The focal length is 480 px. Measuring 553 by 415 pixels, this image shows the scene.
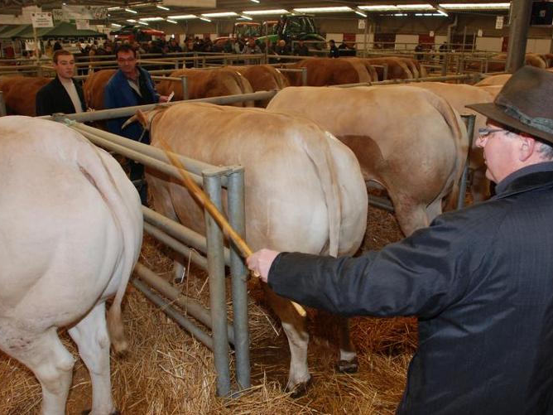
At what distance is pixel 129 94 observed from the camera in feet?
16.8

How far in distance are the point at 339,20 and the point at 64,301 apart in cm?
3475

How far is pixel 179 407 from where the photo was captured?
239cm

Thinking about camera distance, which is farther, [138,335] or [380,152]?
[380,152]

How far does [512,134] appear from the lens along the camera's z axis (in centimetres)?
131

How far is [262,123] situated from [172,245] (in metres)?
0.87

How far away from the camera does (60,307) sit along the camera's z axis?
1.92m

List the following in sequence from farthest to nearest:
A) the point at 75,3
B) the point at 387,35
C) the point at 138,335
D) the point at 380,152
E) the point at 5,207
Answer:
the point at 387,35 > the point at 75,3 > the point at 380,152 > the point at 138,335 > the point at 5,207

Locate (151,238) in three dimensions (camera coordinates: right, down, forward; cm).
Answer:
(-124, 31, 474)

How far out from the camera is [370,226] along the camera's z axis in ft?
17.8

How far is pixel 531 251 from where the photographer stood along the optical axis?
1178 mm

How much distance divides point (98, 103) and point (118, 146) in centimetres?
665

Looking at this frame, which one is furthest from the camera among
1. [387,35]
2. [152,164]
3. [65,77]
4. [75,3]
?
[387,35]

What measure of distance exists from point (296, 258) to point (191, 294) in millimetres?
2481

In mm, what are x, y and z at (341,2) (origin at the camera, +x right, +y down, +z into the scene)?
(3663, -11521, 26828)

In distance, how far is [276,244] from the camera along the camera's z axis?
2471 mm

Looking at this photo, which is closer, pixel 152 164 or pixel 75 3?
pixel 152 164

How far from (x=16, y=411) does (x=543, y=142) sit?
2881 mm

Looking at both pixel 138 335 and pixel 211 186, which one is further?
pixel 138 335

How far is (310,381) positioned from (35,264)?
1.65m

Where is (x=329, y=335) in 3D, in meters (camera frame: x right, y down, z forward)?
(0.35, 0.85, 3.15)

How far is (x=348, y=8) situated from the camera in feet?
98.7

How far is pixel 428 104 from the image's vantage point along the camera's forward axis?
145 inches
